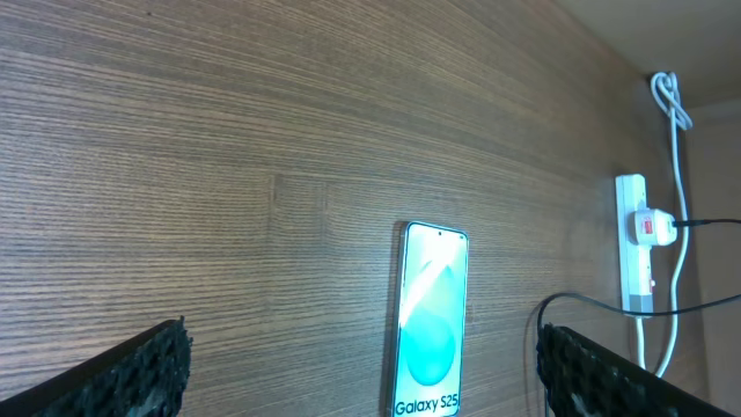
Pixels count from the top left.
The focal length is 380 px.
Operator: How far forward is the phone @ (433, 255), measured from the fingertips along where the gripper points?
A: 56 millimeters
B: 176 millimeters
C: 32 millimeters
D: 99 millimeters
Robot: B: 176 millimeters
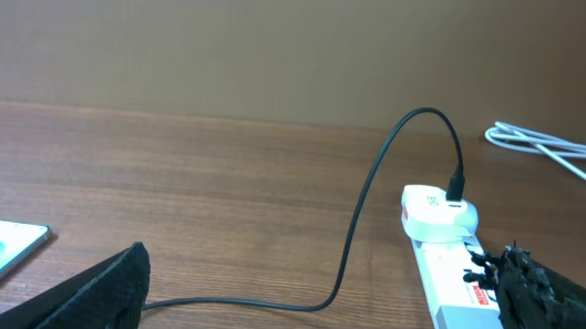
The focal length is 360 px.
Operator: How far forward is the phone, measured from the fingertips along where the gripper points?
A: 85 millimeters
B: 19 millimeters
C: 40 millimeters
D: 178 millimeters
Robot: D: 178 millimeters
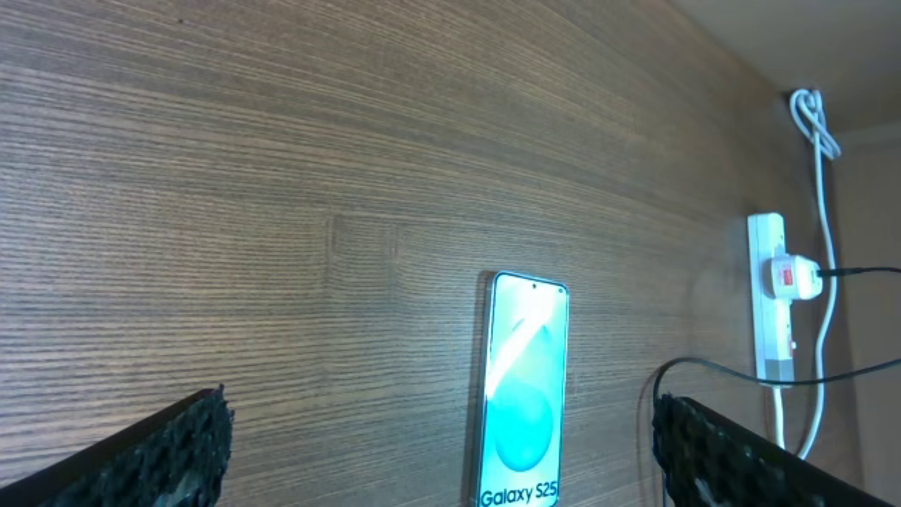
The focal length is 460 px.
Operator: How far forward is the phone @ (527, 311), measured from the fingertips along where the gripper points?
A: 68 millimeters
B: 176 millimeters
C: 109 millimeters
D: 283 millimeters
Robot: B: 176 millimeters
